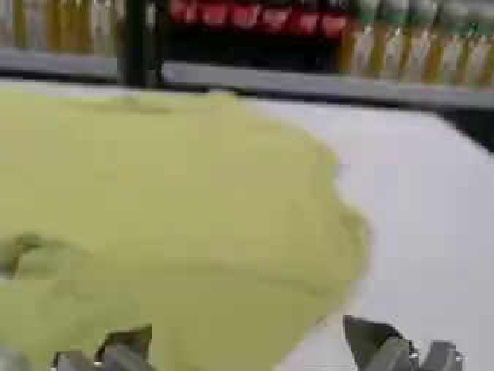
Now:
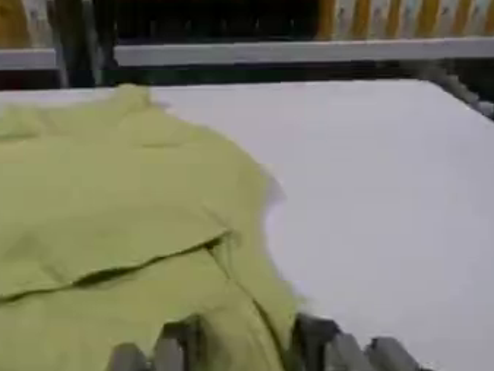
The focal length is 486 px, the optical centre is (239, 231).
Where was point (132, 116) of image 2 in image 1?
[213, 111]
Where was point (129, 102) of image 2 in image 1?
[208, 102]
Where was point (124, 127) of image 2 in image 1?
[211, 118]
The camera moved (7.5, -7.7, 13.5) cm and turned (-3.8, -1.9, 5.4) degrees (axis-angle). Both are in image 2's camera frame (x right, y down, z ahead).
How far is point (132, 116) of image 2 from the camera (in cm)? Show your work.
In image 1: (213, 111)
Lens distortion: small
With the camera's turn undone = (213, 111) rotated by (3.8, 1.9, -5.4) degrees = (216, 79)
Disparity in x = 216 − 132 = 84 px
Pixels from centre = 216 − 239 = -23 px
Depth = (focal length × move right − pixels from centre × move ahead) / disparity = (486 × 7.5 − (-23) × 13.5) / 84 = (3645 − (-310.5)) / 84 = 3955.5 / 84 = 47.1 cm
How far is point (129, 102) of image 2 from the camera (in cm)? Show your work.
In image 1: (208, 102)
Lens distortion: small
With the camera's turn undone = (208, 102) rotated by (3.8, 1.9, -5.4) degrees = (210, 70)
Disparity in x = 210 − 129 = 81 px
Pixels from centre = 210 − 239 = -29 px
Depth = (focal length × move right − pixels from centre × move ahead) / disparity = (486 × 7.5 − (-29) × 13.5) / 81 = (3645 − (-391.5)) / 81 = 4036.5 / 81 = 49.8 cm
